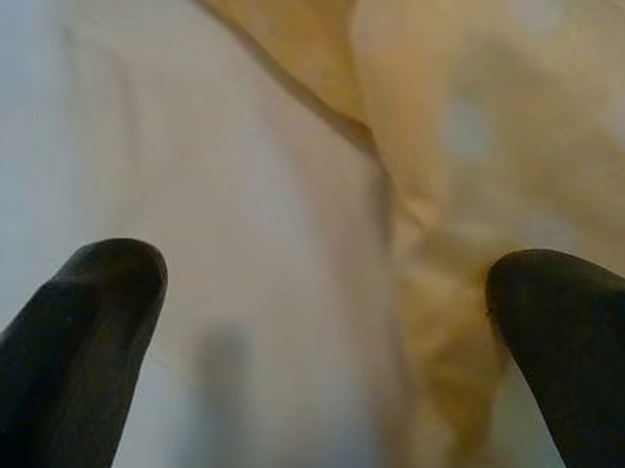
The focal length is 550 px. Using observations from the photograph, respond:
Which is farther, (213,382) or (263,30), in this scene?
(263,30)

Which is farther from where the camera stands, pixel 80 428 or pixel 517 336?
pixel 517 336

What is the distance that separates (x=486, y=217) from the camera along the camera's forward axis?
0.334 ft

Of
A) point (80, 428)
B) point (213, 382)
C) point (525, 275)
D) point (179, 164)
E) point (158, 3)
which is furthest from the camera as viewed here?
point (158, 3)

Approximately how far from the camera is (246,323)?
0.561 ft

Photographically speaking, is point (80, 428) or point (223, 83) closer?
point (80, 428)

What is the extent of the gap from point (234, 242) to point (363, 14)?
0.096 metres

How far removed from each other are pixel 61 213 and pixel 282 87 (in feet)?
0.311

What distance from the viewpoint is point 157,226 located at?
185mm

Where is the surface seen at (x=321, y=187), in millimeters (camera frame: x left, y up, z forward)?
(-3, 17, 195)

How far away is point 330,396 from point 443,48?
0.347ft

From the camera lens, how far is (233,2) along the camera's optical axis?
0.688 ft

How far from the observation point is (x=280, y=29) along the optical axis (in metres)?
0.199

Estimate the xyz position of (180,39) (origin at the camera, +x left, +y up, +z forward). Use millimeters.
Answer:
(55, 82, 226)

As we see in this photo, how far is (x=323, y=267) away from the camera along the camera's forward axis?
181mm

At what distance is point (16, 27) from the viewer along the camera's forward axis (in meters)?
0.226

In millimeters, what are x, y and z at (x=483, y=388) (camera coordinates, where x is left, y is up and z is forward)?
(-32, -29, 106)

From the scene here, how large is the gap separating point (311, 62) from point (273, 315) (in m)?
0.091

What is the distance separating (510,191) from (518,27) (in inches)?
1.11

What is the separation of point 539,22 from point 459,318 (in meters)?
0.055

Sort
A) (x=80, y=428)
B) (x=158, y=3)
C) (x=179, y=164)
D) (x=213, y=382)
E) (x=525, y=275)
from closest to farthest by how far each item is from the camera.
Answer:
(x=80, y=428) < (x=525, y=275) < (x=213, y=382) < (x=179, y=164) < (x=158, y=3)

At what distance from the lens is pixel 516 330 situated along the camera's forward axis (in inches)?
3.65

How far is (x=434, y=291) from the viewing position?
0.109 metres
